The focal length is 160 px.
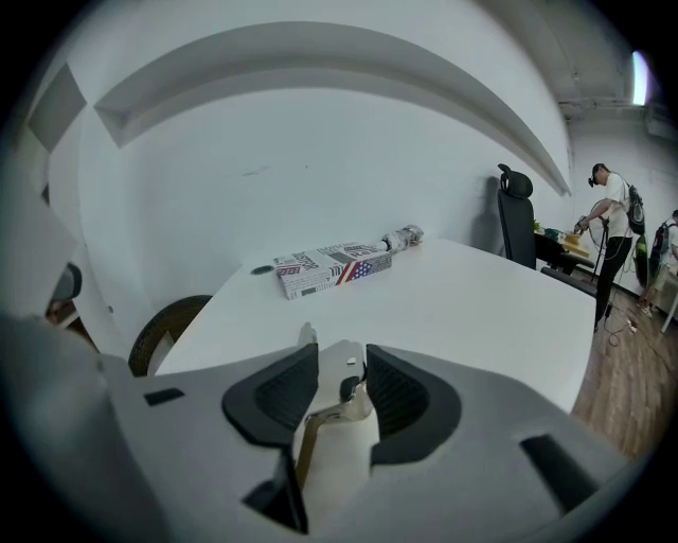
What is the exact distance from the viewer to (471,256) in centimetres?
42.4

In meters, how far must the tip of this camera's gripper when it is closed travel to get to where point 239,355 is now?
0.143

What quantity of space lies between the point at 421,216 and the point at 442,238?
172mm

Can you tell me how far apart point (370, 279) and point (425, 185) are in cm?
51.6

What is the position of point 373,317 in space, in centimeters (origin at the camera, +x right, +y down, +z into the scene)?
(4.8, 7.2, 22.4)

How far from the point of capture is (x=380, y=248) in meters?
0.456

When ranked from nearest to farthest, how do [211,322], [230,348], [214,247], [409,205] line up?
[230,348]
[211,322]
[214,247]
[409,205]

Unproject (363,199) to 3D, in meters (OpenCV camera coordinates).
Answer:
(0.082, -0.239, 0.531)

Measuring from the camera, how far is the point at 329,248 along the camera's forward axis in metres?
0.449

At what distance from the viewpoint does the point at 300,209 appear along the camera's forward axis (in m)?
0.492

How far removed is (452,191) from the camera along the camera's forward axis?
23.97 inches

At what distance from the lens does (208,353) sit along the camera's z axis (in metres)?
0.162

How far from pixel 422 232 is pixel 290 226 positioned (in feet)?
1.526

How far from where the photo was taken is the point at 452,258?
417mm

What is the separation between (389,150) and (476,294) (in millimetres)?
543

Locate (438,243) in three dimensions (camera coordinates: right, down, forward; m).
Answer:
(0.388, -0.098, 0.574)

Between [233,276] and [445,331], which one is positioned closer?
[445,331]

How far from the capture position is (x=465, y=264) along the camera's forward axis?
1.213 feet

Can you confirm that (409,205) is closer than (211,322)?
No

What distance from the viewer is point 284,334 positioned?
0.202 m

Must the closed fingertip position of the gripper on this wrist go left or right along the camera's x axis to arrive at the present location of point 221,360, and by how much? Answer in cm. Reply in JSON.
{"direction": "left", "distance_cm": 14.0}

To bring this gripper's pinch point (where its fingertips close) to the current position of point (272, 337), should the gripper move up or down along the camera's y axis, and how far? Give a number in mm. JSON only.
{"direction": "down", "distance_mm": 41}

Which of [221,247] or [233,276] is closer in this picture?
[233,276]

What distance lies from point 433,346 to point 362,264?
0.214m

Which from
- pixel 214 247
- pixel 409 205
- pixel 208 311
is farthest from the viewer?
pixel 409 205

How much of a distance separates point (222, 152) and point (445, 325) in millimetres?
701

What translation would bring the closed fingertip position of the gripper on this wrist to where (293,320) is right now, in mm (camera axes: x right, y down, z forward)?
(-63, 26, 122)
